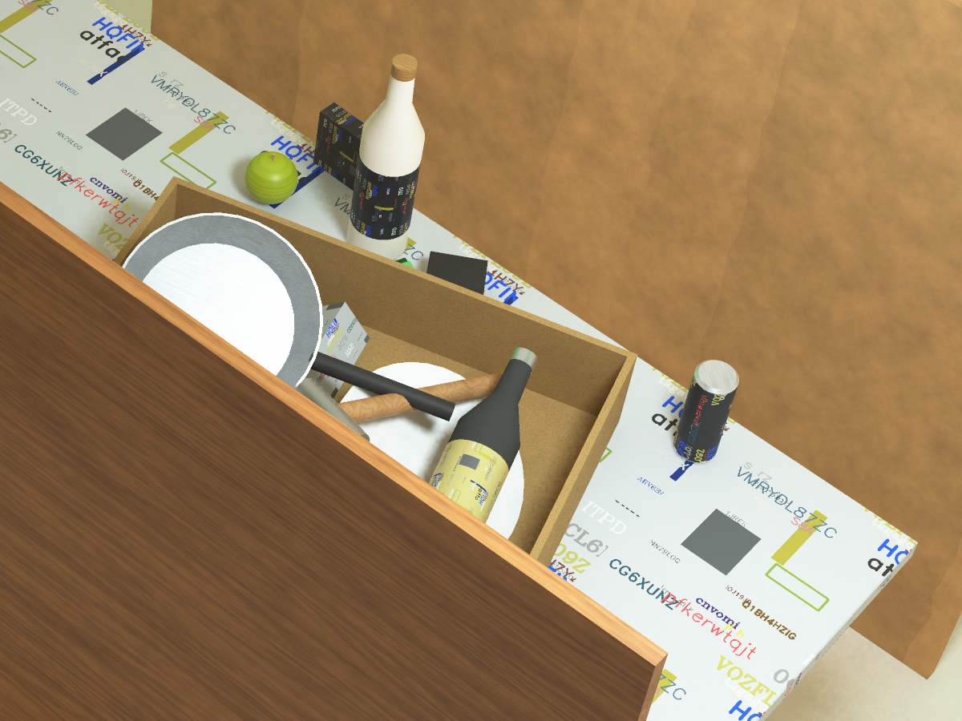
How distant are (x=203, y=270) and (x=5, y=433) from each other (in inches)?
12.68

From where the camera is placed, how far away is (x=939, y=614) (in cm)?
367.7

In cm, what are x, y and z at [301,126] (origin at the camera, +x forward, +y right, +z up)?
(398.1, -26.9, 35.0)

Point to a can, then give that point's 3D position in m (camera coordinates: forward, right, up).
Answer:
(705, 411), at (3.098, 0.262, -0.059)

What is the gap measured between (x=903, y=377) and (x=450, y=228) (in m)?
0.760

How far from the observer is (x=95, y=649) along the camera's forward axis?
299.4 cm

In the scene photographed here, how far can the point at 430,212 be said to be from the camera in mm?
3899

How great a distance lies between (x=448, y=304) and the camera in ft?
10.366

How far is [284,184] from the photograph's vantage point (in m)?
3.322

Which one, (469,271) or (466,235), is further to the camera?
(466,235)

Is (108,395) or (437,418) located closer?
(108,395)

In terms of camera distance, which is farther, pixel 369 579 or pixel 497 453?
pixel 497 453

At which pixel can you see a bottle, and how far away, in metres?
(388, 167), 3.197 metres

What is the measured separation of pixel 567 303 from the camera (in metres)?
3.814

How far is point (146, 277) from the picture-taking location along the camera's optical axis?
9.909 feet

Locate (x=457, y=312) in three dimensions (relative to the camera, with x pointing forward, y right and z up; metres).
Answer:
(3.163, -0.028, 0.057)

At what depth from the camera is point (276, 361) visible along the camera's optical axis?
3.035 m

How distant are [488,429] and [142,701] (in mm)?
497

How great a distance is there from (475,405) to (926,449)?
736mm
